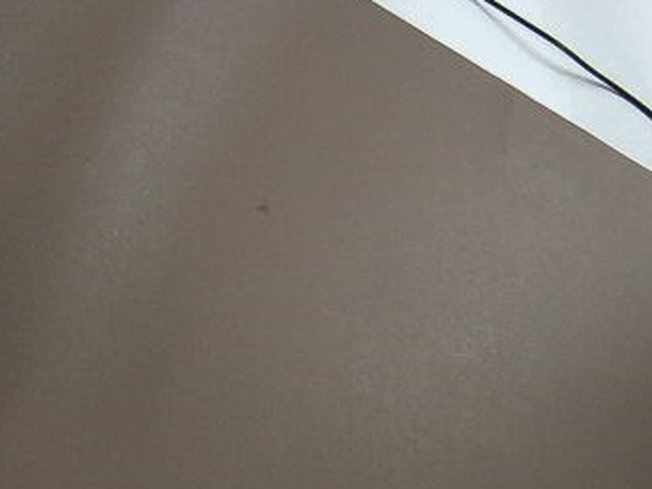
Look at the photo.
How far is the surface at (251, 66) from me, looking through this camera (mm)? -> 350 mm
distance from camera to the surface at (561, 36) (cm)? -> 59.4 cm
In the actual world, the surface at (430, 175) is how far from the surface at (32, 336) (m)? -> 0.165 m
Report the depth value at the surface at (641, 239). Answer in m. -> 0.397 m
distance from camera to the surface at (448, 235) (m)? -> 0.356 m
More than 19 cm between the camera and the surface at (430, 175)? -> yes
